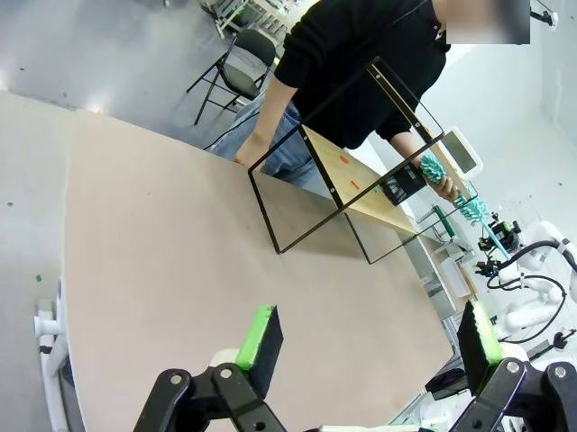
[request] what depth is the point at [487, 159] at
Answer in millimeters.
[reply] 3145 mm
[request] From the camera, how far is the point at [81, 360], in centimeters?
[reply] 25.3 cm
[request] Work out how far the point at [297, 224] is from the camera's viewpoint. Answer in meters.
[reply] 0.730 m
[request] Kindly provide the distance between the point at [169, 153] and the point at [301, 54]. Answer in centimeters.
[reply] 34.1 cm
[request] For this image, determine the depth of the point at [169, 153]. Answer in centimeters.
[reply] 54.0 cm
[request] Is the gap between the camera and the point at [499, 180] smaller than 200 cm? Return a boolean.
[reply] false
